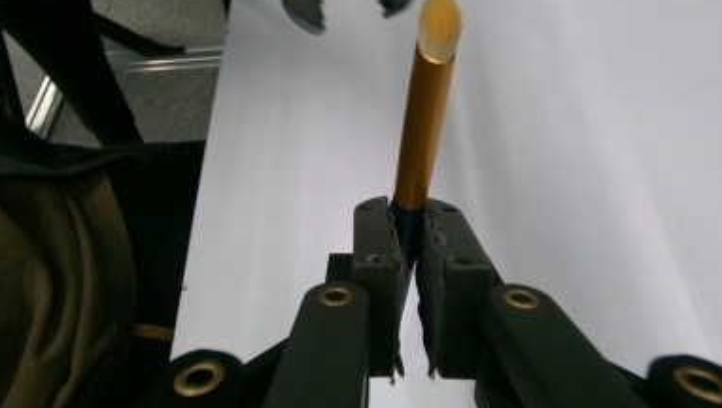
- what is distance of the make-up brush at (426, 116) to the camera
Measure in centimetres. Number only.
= 8
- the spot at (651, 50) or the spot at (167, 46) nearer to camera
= spot at (651, 50)
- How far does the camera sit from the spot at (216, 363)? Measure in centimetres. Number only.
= 6
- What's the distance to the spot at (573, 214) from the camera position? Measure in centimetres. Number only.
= 23
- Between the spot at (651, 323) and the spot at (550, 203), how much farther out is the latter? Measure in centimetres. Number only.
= 3
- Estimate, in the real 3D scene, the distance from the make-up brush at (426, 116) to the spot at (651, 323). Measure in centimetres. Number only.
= 19
